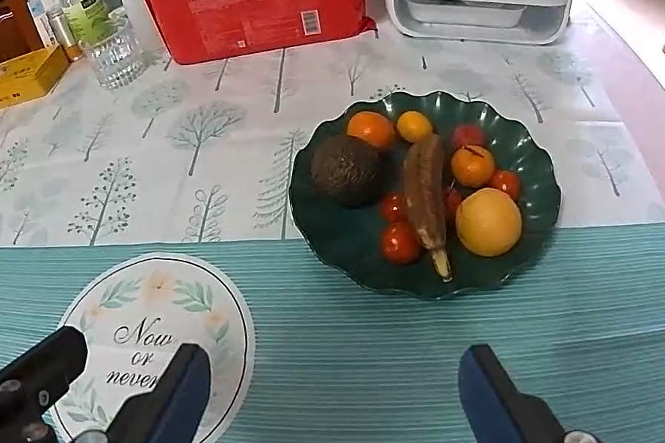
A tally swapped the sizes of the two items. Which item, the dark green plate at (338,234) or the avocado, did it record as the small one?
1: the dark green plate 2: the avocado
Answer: 1
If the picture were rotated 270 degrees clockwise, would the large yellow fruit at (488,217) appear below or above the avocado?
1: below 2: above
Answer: 2
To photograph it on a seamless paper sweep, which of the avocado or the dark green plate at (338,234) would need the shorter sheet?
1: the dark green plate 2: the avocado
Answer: 2
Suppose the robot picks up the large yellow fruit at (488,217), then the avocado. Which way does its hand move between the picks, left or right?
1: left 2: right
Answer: 1
